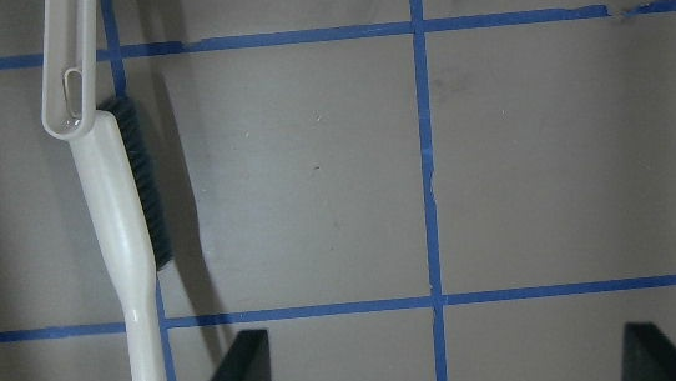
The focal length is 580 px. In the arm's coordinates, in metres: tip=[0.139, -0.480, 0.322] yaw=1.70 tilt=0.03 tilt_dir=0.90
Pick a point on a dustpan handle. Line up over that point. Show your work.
Dustpan handle: at (70, 1)
Where the gripper would land: (410, 150)
Error right in the image ≈ -0.234 m
Error up in the image ≈ 0.120 m
Image right, in the arm's axes = (cos(yaw), sin(yaw)) = (cos(1.70), sin(1.70)) = (-0.129, 0.992)
Image up, in the arm's axes = (-sin(yaw), cos(yaw)) = (-0.992, -0.129)
Move = error right × image right + error up × image up = -0.234 × (-0.129, 0.992) + 0.120 × (-0.992, -0.129) = (-0.089, -0.248) m
Goal = tip + move = (0.139, -0.480) + (-0.089, -0.248) = (0.050, -0.728) m
Length of the move = √((-0.089)² + (-0.248)²) = 0.263 m
Lined up before moving (within 0.02 m)? 0.263 ≥ 0.02, so no
